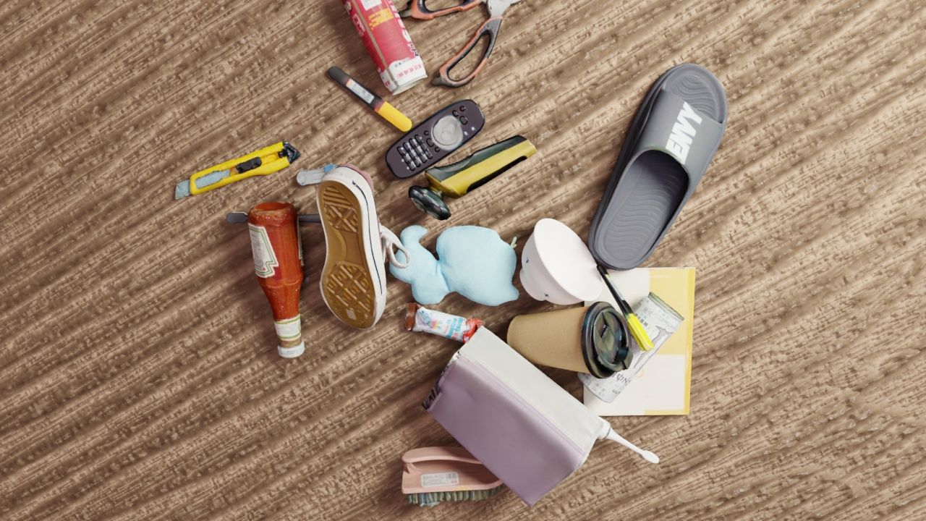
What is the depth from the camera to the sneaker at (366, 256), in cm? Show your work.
Opposite edges: (353, 165), (359, 329)
Real size parallel to the image plane ~ 20.2 cm
Size in pixels = sqrt((359 - 353)**2 + (329 - 165)**2) = 164 px
Focal length ~ 660 px
Distance = focal length * real size / size in pixels = 660 * 20.2 / 164 = 81.3 cm
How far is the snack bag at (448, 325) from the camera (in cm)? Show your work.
Opposite edges: (407, 308), (482, 324)
Real size parallel to the image plane ~ 10.2 cm
Size in pixels = sqrt((482 - 407)**2 + (324 - 308)**2) = 77 px
Distance = focal length * real size / size in pixels = 660 * 10.2 / 77 = 87.4 cm
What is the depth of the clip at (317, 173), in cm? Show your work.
Opposite edges: (296, 176), (337, 166)
Real size parallel to the image plane ~ 5.5 cm
Size in pixels = sqrt((337 - 296)**2 + (176 - 166)**2) = 42 px
Distance = focal length * real size / size in pixels = 660 * 5.5 / 42 = 86.4 cm
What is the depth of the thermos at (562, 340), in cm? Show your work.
Opposite edges: (507, 344), (626, 323)
Real size parallel to the image plane ~ 15.0 cm
Size in pixels = sqrt((626 - 507)**2 + (344 - 323)**2) = 121 px
Distance = focal length * real size / size in pixels = 660 * 15.0 / 121 = 81.8 cm
